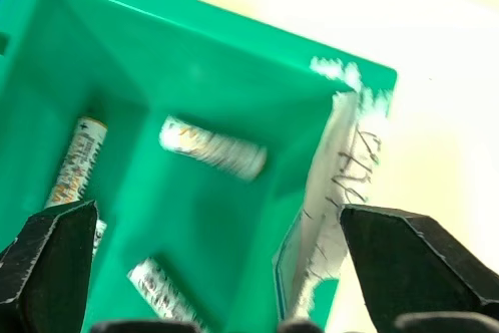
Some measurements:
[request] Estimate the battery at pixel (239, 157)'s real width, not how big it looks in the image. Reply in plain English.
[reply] roughly 1.5 centimeters
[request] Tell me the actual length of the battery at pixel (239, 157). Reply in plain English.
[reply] around 5.4 centimeters
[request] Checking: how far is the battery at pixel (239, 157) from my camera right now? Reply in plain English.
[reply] Maybe 19.8 centimeters.
